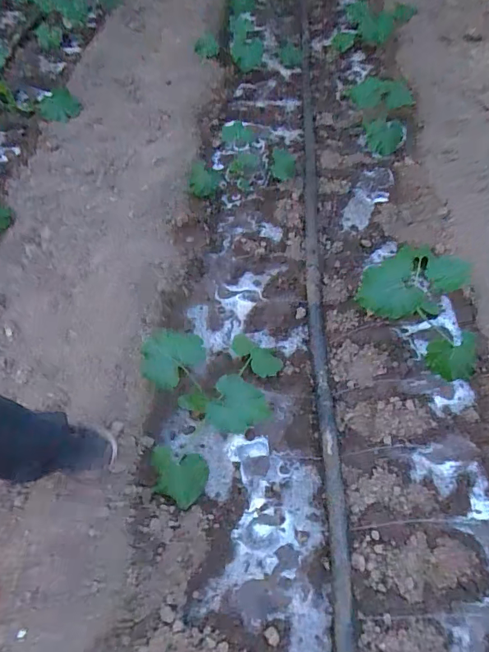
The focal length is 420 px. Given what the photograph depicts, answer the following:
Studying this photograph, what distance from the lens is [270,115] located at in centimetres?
184.5

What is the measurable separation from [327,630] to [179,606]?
29.4cm

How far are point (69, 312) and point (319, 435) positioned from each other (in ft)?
2.607

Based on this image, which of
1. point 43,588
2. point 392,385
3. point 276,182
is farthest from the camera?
point 276,182

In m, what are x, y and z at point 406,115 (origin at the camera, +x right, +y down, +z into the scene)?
(0.660, -0.859, 1.725)

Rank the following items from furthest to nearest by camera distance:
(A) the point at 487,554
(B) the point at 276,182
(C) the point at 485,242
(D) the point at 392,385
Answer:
1. (B) the point at 276,182
2. (C) the point at 485,242
3. (D) the point at 392,385
4. (A) the point at 487,554

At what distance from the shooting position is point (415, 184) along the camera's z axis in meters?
1.532

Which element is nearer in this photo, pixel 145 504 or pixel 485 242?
pixel 145 504

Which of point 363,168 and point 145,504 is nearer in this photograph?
point 145,504

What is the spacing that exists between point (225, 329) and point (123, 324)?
0.290 meters

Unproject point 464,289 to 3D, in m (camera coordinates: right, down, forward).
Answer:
(0.629, -0.104, 1.211)

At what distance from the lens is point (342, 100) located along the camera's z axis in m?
1.879

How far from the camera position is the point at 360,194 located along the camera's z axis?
154.8 cm

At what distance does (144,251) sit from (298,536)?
904 mm

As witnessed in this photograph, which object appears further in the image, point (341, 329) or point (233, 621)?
point (341, 329)

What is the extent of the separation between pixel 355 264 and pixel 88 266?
0.843 m

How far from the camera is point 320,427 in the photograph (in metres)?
1.021

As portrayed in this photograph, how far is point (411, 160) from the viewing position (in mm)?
1603

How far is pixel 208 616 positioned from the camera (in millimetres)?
841

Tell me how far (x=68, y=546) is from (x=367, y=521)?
630mm

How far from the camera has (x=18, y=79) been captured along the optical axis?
220.8 centimetres

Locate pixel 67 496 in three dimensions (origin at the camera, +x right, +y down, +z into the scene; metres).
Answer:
(-0.377, 0.363, 0.900)

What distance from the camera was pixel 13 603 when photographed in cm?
79.4
